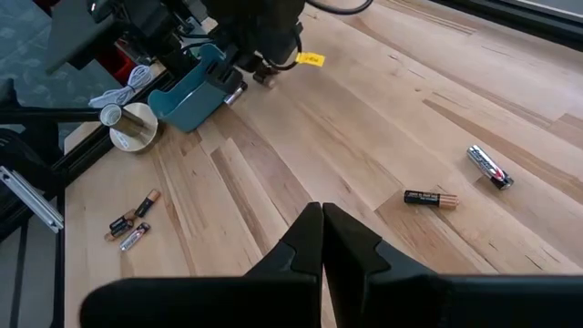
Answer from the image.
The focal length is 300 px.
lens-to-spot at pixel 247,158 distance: 43.6 centimeters
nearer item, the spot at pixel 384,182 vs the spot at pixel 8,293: the spot at pixel 384,182
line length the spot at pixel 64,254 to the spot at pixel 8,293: 12.2 centimeters
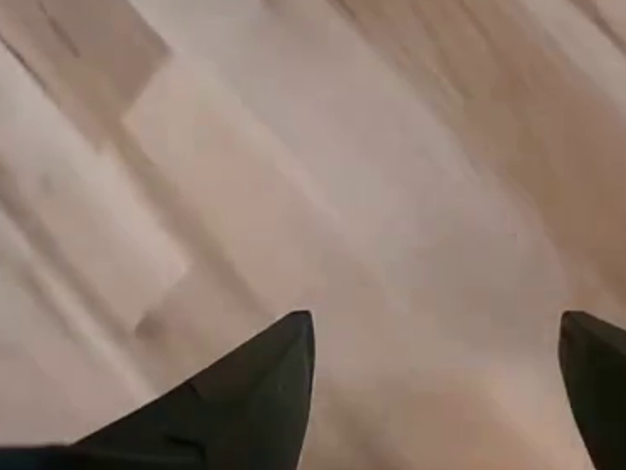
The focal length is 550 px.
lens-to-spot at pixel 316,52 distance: 15.7 centimeters
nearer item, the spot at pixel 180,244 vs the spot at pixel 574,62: the spot at pixel 574,62
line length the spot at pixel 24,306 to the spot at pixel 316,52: 13.9 centimeters
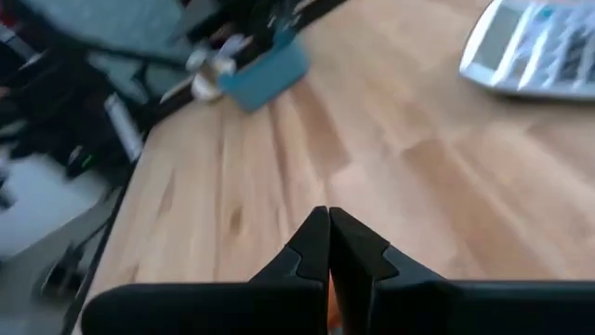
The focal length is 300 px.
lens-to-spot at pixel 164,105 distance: 74.5 centimeters
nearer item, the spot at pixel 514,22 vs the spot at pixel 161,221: the spot at pixel 514,22
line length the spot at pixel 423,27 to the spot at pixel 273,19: 35.0 centimeters
